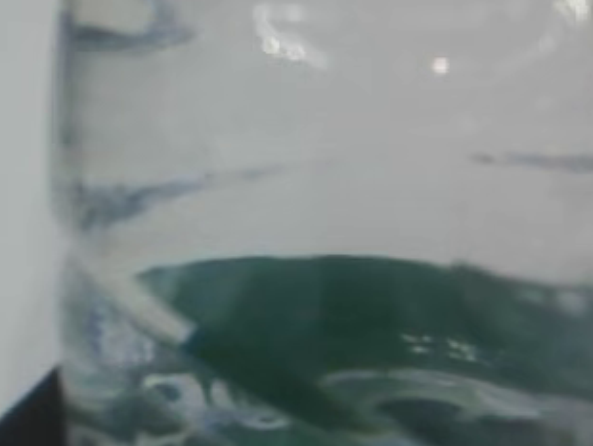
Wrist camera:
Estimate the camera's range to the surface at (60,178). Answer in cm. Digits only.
28.0
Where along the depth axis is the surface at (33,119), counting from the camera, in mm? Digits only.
286
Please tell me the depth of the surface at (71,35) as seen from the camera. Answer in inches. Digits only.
12.8
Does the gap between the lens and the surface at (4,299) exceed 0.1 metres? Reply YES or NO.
YES
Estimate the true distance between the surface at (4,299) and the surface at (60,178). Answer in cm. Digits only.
5.4
